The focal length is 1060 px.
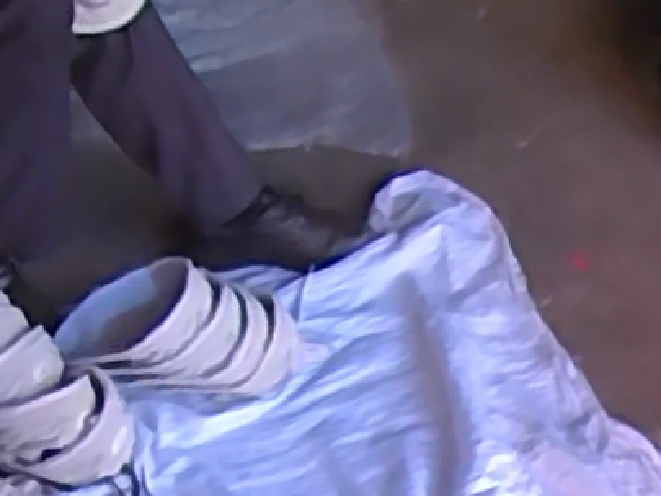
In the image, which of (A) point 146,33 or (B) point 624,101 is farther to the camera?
(B) point 624,101

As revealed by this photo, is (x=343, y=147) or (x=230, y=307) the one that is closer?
(x=230, y=307)

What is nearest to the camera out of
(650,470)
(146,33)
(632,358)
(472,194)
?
(146,33)

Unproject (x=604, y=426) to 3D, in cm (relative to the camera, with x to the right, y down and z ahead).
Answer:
(31.1, 20.3, 121.4)

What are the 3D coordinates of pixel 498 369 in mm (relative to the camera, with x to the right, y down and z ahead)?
(200, 145, 1270)

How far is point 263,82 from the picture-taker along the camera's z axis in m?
1.588

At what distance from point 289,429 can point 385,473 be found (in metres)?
0.120

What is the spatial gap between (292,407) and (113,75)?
0.425 m

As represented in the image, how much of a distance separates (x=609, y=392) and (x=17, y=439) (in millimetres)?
690

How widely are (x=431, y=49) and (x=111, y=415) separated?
77.9 centimetres

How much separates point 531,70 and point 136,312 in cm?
72.9

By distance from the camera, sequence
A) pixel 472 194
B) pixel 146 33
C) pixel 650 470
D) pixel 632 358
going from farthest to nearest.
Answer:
pixel 472 194 > pixel 632 358 > pixel 650 470 > pixel 146 33

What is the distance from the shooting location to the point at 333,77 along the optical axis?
5.183 ft

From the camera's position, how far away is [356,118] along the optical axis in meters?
1.550

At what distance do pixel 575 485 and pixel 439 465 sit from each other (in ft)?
0.481

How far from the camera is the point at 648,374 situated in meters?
1.288

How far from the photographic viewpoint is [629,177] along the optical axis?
1.552m

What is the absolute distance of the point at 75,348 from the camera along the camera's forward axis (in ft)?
3.943

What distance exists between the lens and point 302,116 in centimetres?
154.3

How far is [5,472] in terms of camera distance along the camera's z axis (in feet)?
3.525

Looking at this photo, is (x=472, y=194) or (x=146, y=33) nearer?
(x=146, y=33)

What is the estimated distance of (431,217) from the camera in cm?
140.4

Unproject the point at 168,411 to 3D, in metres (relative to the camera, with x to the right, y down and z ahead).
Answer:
(-0.181, 0.183, 1.183)
